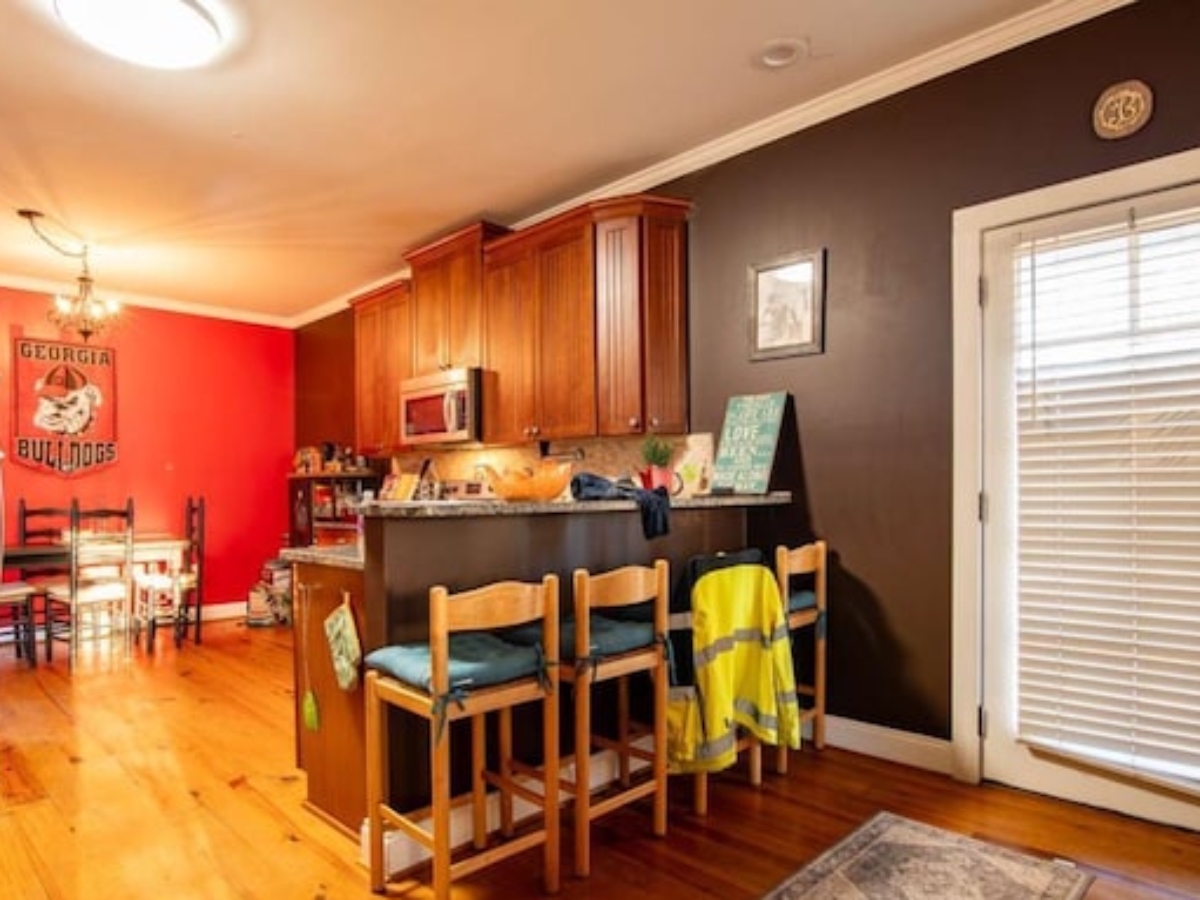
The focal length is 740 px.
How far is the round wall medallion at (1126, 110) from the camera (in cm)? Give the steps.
Edge pixels: (1092, 109), (1154, 109)
Physical span ≈ 20.2 cm
Span in the image = 1154 - 1092 = 62 px
Distance = focal length · physical span / span in the image = 740 · 20.2 / 62 = 241.1 cm
